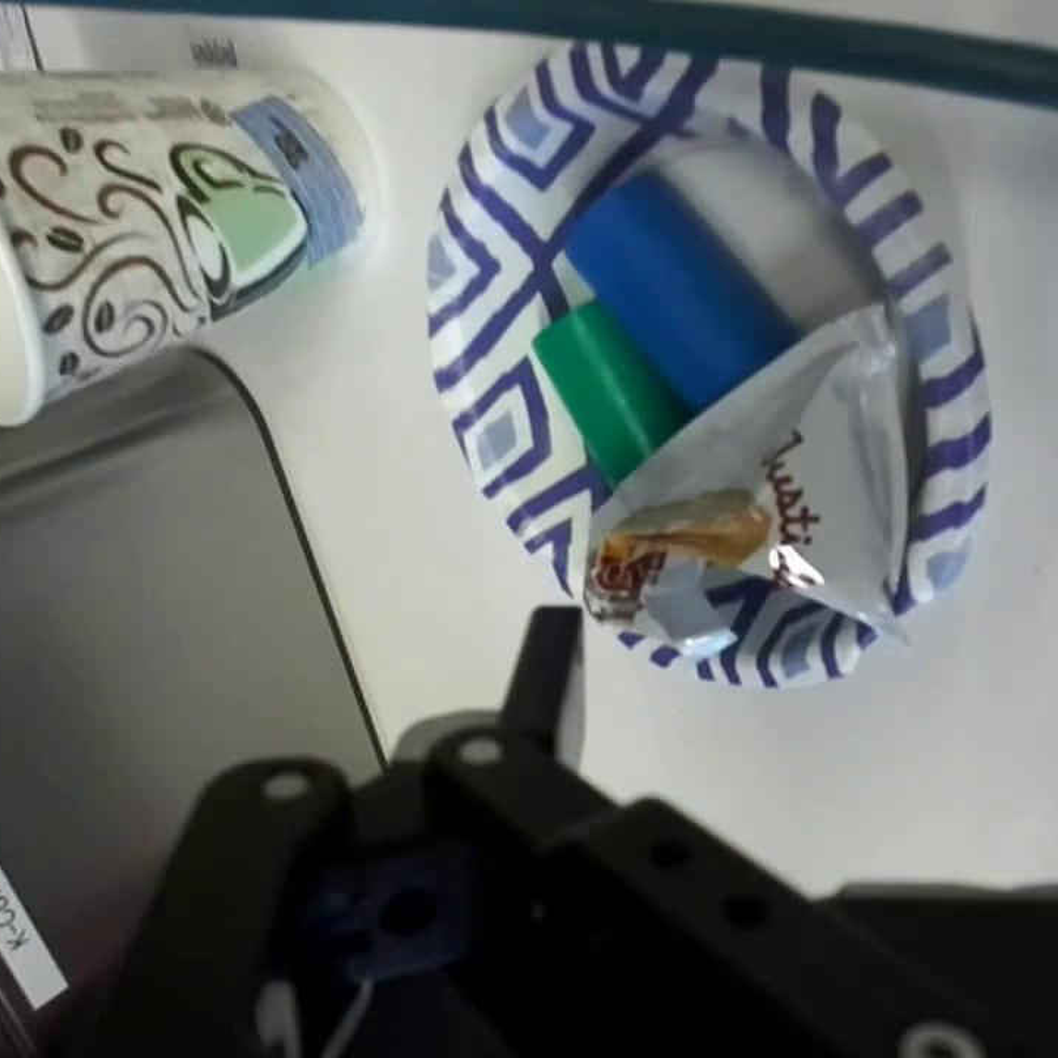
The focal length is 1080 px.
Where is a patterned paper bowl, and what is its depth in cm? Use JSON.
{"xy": [610, 108], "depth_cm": 22.0}
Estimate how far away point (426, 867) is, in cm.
11.2
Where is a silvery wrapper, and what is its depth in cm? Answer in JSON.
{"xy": [767, 497], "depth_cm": 21.0}
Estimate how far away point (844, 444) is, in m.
0.210
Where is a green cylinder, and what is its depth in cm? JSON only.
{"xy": [631, 413], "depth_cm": 26.5}
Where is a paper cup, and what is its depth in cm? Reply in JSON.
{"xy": [88, 207], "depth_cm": 25.5}
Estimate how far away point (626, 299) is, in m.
0.244
